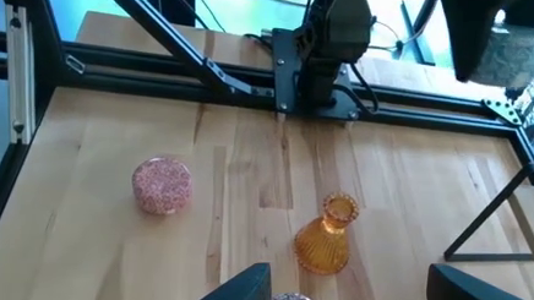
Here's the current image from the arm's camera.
Query: To get my fingers lined up with the amber flask-shaped candle stick holder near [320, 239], which way and how far do I move sideways?
Result: Left: 0.010 metres
Query: How far does the hand have to reach forward to get level with the amber flask-shaped candle stick holder?
Result: 0.315 metres
